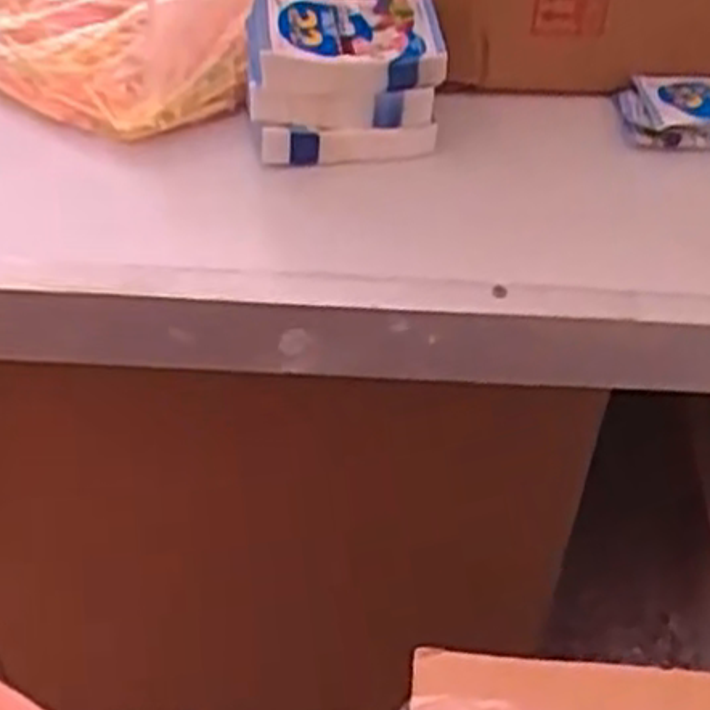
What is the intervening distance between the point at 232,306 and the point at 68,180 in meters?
0.21

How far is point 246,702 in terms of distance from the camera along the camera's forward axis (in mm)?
1062

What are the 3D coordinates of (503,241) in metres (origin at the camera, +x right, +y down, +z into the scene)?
(0.090, -0.068, 0.652)

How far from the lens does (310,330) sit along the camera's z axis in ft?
1.87

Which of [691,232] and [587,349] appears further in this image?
[691,232]

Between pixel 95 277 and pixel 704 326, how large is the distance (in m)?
0.32

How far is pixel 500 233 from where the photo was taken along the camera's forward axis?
2.145 ft

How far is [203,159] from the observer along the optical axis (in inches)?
26.30

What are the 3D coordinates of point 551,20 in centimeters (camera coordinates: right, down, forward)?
(12.1, -20.5, 66.7)

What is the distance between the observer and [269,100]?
0.60 m

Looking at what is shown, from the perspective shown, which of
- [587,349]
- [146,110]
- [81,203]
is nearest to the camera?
[587,349]

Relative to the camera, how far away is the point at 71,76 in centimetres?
64.9

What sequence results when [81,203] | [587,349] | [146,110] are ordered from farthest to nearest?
[81,203] > [146,110] > [587,349]

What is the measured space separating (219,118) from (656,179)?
0.884 feet

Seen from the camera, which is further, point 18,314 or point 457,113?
point 457,113

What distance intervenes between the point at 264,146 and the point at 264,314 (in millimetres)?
111

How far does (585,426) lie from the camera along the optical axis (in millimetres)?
782

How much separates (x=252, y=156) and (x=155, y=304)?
0.13m

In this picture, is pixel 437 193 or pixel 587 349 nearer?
pixel 587 349

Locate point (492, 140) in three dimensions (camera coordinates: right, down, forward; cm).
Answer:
(8.4, -13.1, 66.4)

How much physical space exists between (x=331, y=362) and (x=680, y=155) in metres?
0.26

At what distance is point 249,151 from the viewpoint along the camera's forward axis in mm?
647

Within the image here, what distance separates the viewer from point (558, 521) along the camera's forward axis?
88.7 cm
